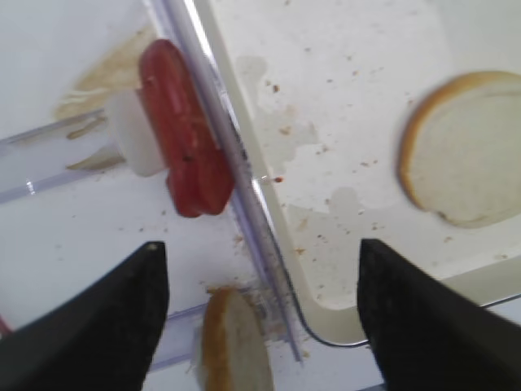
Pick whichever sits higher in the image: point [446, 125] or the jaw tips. Point [446, 125] is higher in the image.
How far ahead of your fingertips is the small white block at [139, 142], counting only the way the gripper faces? 76 millimetres or so.
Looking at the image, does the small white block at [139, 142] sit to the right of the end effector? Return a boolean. false
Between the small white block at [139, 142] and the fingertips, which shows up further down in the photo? The fingertips are further down in the photo.
